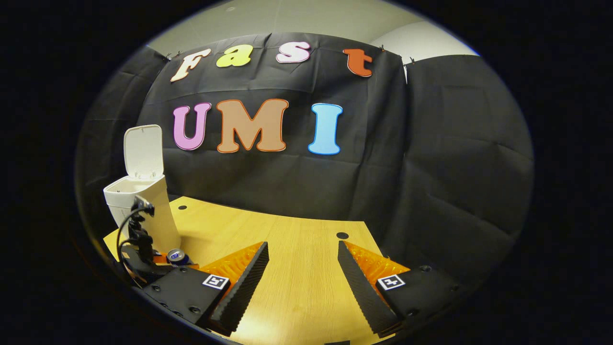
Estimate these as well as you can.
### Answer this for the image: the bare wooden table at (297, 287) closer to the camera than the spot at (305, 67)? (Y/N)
Y

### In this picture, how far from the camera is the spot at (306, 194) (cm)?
Its depth is about 80.1 cm.

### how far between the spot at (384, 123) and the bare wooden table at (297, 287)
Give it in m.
0.892 m

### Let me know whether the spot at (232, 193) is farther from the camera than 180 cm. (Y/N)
N

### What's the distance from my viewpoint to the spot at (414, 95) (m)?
I'd estimate 0.626 m.

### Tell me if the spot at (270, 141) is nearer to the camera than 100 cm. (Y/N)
Y

